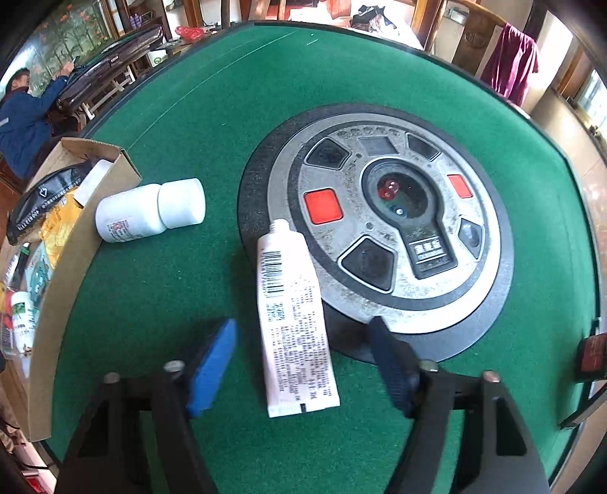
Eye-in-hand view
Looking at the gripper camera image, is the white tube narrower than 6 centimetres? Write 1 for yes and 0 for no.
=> 1
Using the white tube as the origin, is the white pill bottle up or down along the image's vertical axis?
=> Up.
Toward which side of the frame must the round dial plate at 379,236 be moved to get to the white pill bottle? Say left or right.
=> Left.
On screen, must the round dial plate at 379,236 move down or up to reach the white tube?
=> Down.
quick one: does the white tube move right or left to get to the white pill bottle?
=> Left.
